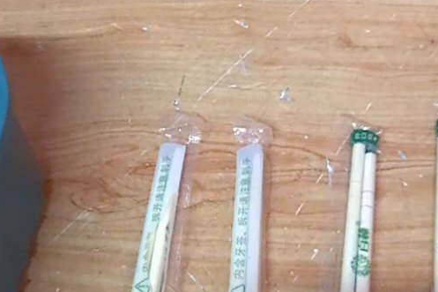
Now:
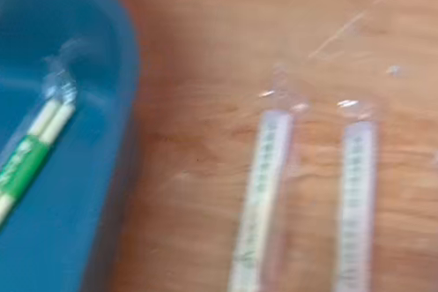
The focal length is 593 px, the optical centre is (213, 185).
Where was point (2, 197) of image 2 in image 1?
out of view
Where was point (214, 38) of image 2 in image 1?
[116, 85]
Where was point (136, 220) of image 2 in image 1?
[39, 261]
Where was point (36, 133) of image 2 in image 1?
out of view
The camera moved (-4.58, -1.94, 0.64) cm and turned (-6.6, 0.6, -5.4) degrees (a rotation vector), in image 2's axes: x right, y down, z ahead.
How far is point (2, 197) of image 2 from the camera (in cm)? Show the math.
Same point in image 1: out of view, so can't triangulate
Estimated depth ~ 24.9 cm
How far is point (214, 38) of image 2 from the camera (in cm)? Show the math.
Same point in image 1: (116, 85)
Lens distortion: small, but non-square pixels can throw off triangulation
Estimated depth ~ 28.1 cm
